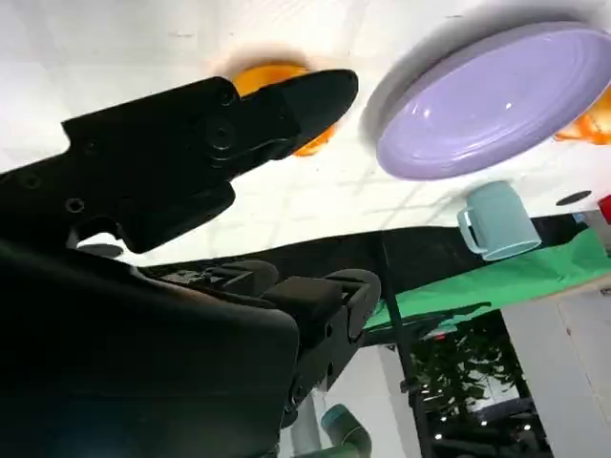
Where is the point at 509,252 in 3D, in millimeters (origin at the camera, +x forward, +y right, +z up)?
(541, 296, -29)

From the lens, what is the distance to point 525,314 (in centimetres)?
251.8

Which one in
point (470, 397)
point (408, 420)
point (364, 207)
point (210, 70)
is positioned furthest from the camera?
point (470, 397)

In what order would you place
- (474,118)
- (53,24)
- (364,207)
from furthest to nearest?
1. (364,207)
2. (474,118)
3. (53,24)

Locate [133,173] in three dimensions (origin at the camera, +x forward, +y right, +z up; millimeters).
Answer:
(70, -32, 11)

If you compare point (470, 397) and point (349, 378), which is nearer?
point (349, 378)

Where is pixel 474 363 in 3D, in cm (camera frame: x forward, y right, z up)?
(403.2, 183.4, -142.1)

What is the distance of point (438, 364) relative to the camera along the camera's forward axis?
4069 mm

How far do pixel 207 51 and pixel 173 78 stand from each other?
0.03m

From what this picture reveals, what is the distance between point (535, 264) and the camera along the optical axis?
985 mm

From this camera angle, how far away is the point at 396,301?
866mm

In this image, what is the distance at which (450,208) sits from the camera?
1.940ft

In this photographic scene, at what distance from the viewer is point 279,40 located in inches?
9.32

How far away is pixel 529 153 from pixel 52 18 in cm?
49.6

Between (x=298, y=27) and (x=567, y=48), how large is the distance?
222mm

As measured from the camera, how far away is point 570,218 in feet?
3.50

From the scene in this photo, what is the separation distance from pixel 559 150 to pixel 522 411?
5127mm

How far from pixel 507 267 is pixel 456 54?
84.6cm

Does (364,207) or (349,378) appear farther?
(349,378)

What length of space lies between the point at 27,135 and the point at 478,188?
523 millimetres

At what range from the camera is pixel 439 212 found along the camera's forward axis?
595mm

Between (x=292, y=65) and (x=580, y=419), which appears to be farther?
(x=580, y=419)

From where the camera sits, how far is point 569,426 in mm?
2284
